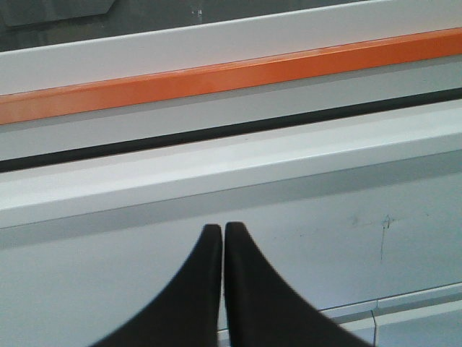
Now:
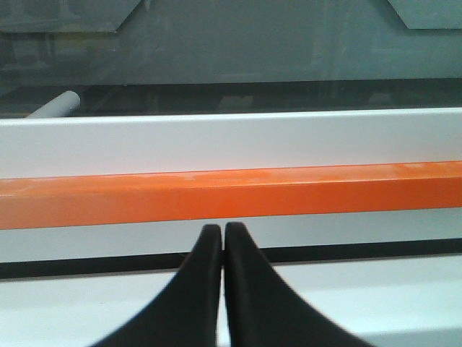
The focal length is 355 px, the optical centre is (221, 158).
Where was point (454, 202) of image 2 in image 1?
[371, 61]
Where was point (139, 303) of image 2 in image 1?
[167, 155]
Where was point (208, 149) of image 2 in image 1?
[200, 42]
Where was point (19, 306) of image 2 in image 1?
[89, 165]
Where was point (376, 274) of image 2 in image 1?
[327, 125]
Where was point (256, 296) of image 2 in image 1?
on the gripper
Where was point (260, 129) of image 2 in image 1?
[233, 24]
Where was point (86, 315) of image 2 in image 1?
[134, 163]
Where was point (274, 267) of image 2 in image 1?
[257, 131]
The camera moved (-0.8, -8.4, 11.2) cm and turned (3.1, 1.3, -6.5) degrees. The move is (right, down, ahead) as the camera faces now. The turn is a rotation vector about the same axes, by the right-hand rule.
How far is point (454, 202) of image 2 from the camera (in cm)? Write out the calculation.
Match in image 1: (371, 61)
Lens distortion: small
Corrected for the turn = (371, 61) rotated by (-3.1, -1.3, 6.5) degrees = (369, 99)
Disparity in y = 99 - 202 = -103 px
Pixels from centre = 99 - 158 = -59 px
Depth = (focal length * move down - pixels from centre * move ahead) / disparity = (355 * (-8.4) - (-59) * 11.2) / (-103) = (-2982 - (-660.8)) / (-103) = -2321.2 / (-103) = 22.5 cm
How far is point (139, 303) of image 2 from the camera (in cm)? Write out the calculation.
Match in image 1: (167, 155)
Lens distortion: small
Corrected for the turn = (167, 155) rotated by (-3.1, -1.3, 6.5) degrees = (158, 168)
Disparity in y = 168 - 303 = -135 px
Pixels from centre = 168 - 158 = 10 px
Depth = (focal length * move down - pixels from centre * move ahead) / disparity = (355 * (-8.4) - 10 * 11.2) / (-135) = (-2982 - 112) / (-135) = -3094 / (-135) = 22.9 cm
